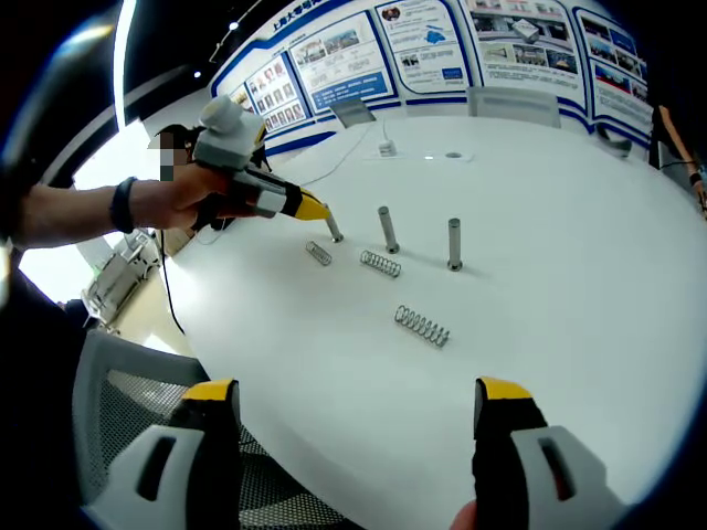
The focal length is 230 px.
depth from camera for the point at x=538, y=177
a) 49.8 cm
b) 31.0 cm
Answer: b) 31.0 cm
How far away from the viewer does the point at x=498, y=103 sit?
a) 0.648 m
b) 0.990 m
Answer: a) 0.648 m
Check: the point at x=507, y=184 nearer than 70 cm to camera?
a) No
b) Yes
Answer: b) Yes
